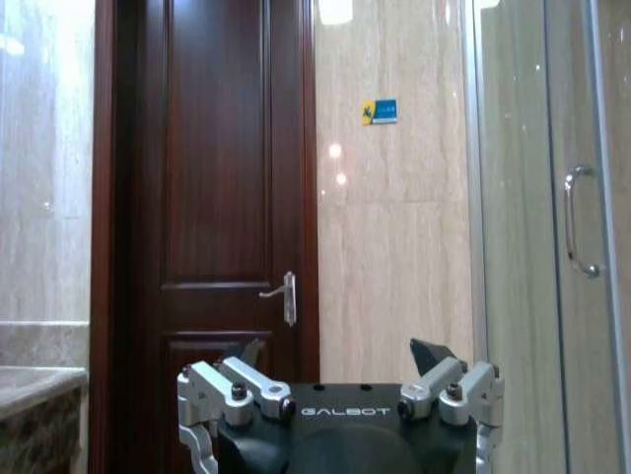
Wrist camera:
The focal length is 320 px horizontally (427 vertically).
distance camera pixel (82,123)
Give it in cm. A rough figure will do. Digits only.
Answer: 122
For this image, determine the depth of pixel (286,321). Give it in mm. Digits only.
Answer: 1190
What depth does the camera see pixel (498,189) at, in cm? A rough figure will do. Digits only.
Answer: 100
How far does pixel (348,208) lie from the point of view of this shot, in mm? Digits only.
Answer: 1111
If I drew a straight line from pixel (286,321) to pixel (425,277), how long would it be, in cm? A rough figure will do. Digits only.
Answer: 51
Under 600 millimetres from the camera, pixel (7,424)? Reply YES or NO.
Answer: NO
